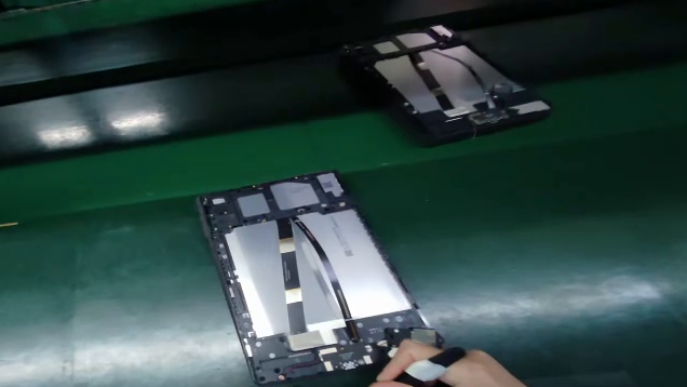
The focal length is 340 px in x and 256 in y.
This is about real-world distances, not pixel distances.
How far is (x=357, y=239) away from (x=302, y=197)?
3.08 inches

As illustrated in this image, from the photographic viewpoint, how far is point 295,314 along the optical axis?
284 millimetres

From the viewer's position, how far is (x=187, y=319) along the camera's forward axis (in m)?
0.28

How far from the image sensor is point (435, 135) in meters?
0.47

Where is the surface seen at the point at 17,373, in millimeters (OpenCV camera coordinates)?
(-291, 217, 216)

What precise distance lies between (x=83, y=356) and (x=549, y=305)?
1.404 feet

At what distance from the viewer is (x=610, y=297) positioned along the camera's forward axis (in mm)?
378

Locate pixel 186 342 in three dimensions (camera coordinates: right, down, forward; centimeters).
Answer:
(-13.7, 18.0, 26.9)

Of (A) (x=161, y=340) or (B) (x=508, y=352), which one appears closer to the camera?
(A) (x=161, y=340)

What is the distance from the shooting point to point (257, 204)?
0.35 meters

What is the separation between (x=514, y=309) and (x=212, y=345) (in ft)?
0.90

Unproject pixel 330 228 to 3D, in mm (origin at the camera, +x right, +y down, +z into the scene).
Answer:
(-13, 45, 349)

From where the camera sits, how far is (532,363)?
32.1 centimetres

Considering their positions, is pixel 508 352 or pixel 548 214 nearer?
pixel 508 352

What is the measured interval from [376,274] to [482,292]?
0.10m

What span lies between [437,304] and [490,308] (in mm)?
44

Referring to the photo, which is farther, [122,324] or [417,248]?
[417,248]

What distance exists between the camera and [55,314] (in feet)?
0.84

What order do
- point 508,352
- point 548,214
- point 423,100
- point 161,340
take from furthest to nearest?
point 423,100 > point 548,214 > point 508,352 > point 161,340

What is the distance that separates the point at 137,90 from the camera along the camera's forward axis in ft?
2.05

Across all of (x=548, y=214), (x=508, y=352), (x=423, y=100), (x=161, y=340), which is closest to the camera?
(x=161, y=340)

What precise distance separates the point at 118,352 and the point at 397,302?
259 mm

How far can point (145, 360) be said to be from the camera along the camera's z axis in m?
0.25
